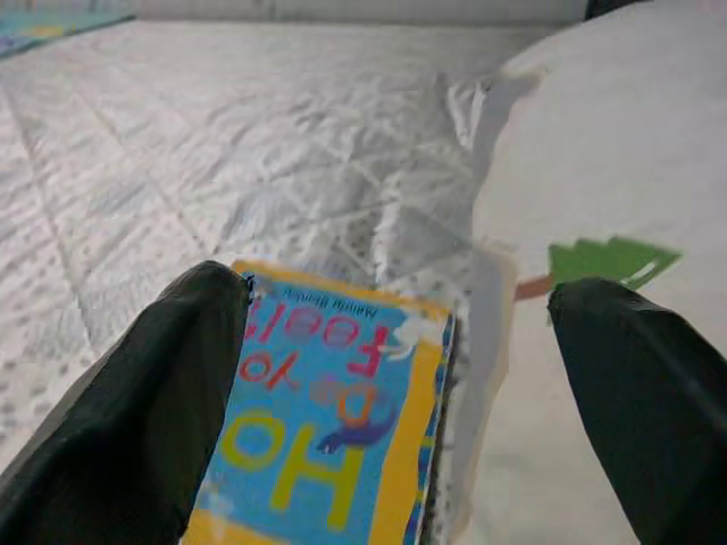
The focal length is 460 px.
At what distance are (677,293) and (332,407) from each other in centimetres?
17.2

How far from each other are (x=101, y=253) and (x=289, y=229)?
151 millimetres

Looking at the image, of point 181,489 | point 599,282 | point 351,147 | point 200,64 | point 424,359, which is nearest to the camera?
point 181,489

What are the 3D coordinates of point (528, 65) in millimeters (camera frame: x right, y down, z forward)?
(132, -163, 371)

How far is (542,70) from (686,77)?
0.131m

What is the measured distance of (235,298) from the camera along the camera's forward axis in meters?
0.092

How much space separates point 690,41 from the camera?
9.67 inches

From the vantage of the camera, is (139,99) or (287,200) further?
(139,99)

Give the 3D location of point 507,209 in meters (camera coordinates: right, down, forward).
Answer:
(0.077, -0.031, 0.247)

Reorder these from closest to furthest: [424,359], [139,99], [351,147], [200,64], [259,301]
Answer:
1. [424,359]
2. [259,301]
3. [351,147]
4. [139,99]
5. [200,64]

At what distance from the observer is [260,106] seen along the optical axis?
0.676 meters

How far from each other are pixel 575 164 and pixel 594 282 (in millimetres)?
148

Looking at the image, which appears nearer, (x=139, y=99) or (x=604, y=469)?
(x=604, y=469)

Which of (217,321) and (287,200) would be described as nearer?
(217,321)

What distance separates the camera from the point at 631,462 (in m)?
0.075

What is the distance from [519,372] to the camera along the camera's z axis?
0.168 metres

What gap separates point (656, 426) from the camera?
6.8 centimetres

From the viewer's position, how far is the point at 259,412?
0.247 meters

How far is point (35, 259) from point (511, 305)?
14.39 inches

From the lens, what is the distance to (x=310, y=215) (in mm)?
425

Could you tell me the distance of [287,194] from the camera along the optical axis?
0.455 m

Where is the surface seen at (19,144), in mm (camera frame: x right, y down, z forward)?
(-420, -151, 568)

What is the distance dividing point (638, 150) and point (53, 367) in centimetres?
33.1
